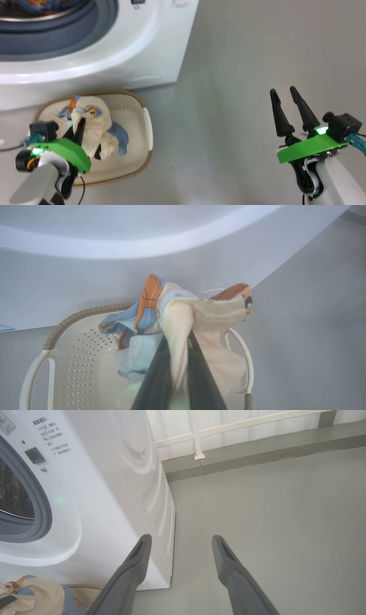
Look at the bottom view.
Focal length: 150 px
1. How far does the low kerb located at (x=257, y=452) lie from the point of view of this shot? Tell me briefly.
1021 mm.
2. What's the depth of the white railing located at (x=196, y=430) in this frame? Answer in a sentence.
The camera is 1070 mm from the white railing located at (x=196, y=430).
3. Give the 3D distance separating the white railing located at (x=196, y=430) and point (x=47, y=489). Answer in a sentence.
That's roughly 1001 mm.
4. Point (x=166, y=523) and point (x=47, y=489): which one is nearer to the camera? Answer in a sentence.
I'd say point (x=47, y=489).
5. What depth does the camera see point (x=198, y=513) at? Answer in a sentence.
I'd say 795 mm.
6. Work out which of point (x=179, y=538) and point (x=180, y=472) is closer to the camera. Tell me briefly.
Should be point (x=179, y=538).
7. closer to camera: point (x=67, y=563) or point (x=306, y=458)? Answer in a sentence.
I'd say point (x=67, y=563).
